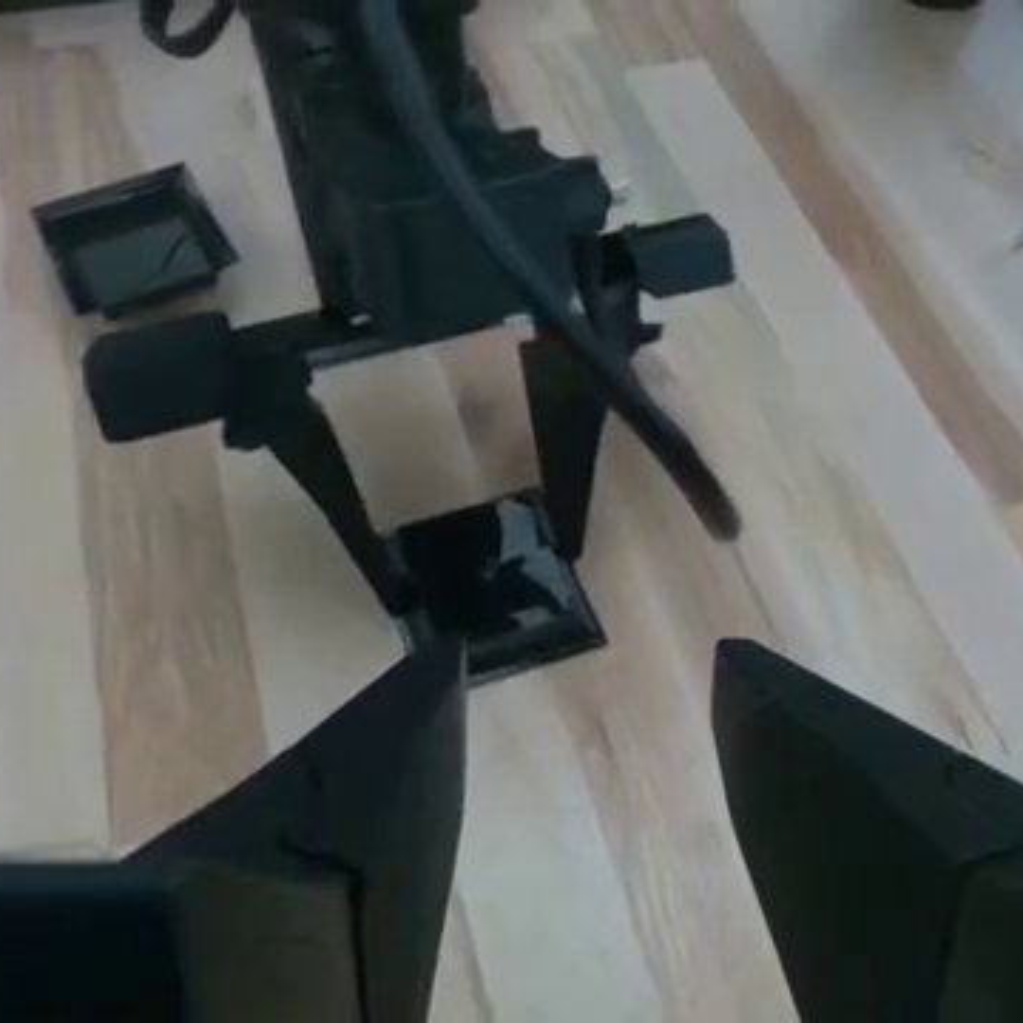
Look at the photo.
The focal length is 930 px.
the small square black plate located at (140, 251) aperture needed: 6 centimetres
